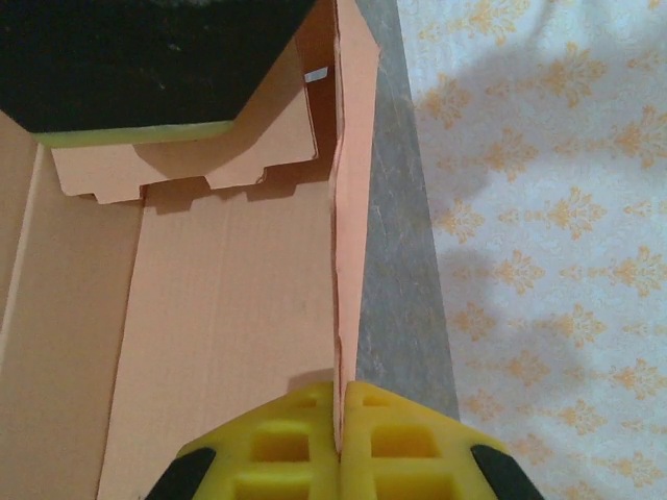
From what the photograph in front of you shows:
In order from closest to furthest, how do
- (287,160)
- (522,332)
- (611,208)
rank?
(287,160), (611,208), (522,332)

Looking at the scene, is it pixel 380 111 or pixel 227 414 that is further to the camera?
pixel 380 111

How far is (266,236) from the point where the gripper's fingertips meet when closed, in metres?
0.054

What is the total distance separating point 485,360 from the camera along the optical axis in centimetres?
56.2

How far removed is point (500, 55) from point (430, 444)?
440mm

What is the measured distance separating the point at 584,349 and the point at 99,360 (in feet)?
1.749

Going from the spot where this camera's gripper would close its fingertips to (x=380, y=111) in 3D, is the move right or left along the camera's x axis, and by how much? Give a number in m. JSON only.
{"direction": "right", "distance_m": 0.040}

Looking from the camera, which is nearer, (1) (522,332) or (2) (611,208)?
(2) (611,208)

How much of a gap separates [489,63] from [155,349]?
1.390 feet

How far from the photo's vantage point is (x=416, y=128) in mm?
474

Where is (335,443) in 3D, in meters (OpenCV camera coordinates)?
(0.000, 0.032, 0.065)

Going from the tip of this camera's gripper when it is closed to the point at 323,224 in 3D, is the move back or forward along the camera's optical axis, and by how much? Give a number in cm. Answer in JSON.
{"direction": "forward", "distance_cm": 2.4}

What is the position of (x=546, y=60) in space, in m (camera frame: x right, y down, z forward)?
(0.206, -0.183, 0.398)

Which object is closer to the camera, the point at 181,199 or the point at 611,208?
the point at 181,199

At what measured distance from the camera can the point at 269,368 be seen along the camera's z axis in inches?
4.62

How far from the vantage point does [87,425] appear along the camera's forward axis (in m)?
0.130

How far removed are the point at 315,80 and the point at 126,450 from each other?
0.132 meters

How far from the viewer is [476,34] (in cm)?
41.4

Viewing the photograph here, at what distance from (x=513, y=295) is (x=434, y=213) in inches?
5.63

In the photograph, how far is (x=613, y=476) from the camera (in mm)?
546

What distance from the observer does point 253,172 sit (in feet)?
0.373

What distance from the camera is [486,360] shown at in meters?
0.562

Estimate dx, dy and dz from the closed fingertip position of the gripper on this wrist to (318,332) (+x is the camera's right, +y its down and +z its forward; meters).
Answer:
(-0.006, -0.011, 0.020)

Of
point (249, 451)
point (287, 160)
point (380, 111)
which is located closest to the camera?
point (249, 451)

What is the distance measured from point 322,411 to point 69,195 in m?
0.108

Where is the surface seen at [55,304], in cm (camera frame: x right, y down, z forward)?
(-8.7, 1.8, 12.4)

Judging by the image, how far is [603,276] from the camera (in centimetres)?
45.3
